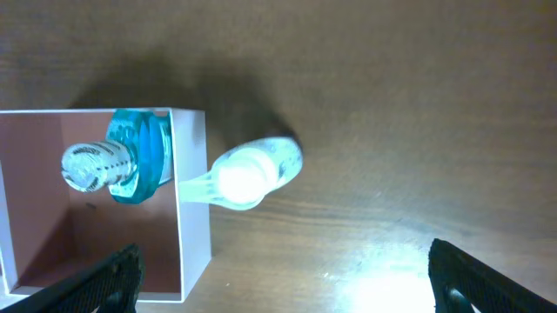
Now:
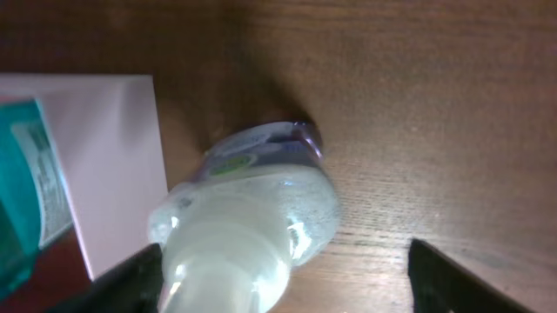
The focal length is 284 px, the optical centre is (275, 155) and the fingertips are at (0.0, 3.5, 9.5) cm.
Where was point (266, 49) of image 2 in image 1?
[268, 96]
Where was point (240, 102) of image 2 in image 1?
[253, 125]
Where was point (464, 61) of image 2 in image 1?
[377, 99]
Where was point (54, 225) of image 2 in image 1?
[166, 174]
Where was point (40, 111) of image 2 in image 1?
[170, 117]
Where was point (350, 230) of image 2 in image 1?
[324, 207]
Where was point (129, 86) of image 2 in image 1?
[196, 115]
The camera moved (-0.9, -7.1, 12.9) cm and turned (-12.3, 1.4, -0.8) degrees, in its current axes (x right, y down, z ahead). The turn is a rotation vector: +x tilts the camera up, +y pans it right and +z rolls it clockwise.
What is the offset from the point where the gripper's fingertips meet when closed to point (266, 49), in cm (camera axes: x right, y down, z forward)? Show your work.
In image 1: (268, 96)
Lens distortion: small
Without the rotation = (268, 96) rotated by (12.3, -1.4, 0.8) degrees = (262, 28)
Disparity in y = 28 - 49 = -21 px
Pixels from centre = 28 - 155 = -127 px
Depth = (focal length * move down - pixels from centre * move ahead) / disparity = (284 * (-7.1) - (-127) * 12.9) / (-21) = (-2016.4 - (-1638.3)) / (-21) = -378.1 / (-21) = 18.0 cm
Right of the camera = (x - centre x) * depth / focal length = (266 - 275) * 18.0 / 284 = -0.6 cm
Down from the camera = (y - centre y) * depth / focal length = (49 - 155) * 18.0 / 284 = -6.7 cm
Offset = (right, down, depth) - fingertips = (-0.6, -6.7, 18.0) - (0.0, 3.5, 9.5) = (-0.6, -10.2, 8.5) cm
Would closing now pinch that exact spot? no
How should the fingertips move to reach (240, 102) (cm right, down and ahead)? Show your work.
In image 1: (253, 125)
Lens distortion: small
Without the rotation = (253, 125) rotated by (12.3, -1.4, 0.8) degrees = (246, 60)
Disparity in y = 60 - 102 = -42 px
Pixels from centre = 60 - 155 = -95 px
Depth = (focal length * move down - pixels from centre * move ahead) / disparity = (284 * (-7.1) - (-95) * 12.9) / (-42) = (-2016.4 - (-1225.5)) / (-42) = -790.9 / (-42) = 18.8 cm
Right of the camera = (x - centre x) * depth / focal length = (240 - 275) * 18.8 / 284 = -2.3 cm
Down from the camera = (y - centre y) * depth / focal length = (102 - 155) * 18.8 / 284 = -3.5 cm
Offset = (right, down, depth) - fingertips = (-2.3, -3.5, 18.8) - (0.0, 3.5, 9.5) = (-2.3, -7.0, 9.3) cm
Would closing now pinch that exact spot? no
